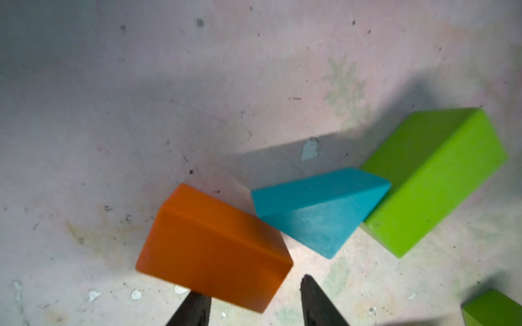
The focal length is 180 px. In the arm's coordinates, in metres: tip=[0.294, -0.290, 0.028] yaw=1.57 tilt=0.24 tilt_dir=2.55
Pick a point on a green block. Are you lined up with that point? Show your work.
Green block: pixel (432, 181)
Where the gripper would land: (257, 273)
Error right in the picture ≈ 0.068 m
Error up in the picture ≈ 0.051 m
Picture right, in the arm's axes = (cos(yaw), sin(yaw)) = (cos(1.57), sin(1.57)) = (0.001, 1.000)
Picture up, in the arm's axes = (-sin(yaw), cos(yaw)) = (-1.000, 0.001)
Move = error right · picture right + error up · picture up = 0.068 · (0.001, 1.000) + 0.051 · (-1.000, 0.001) = (-0.051, 0.068) m
New position = tip + move = (0.294, -0.290) + (-0.051, 0.068) = (0.243, -0.222) m
Distance to move = √((-0.051)² + 0.068²) = 0.085 m
Lined up (within 0.02 m)? 0.085 ≥ 0.02, so no
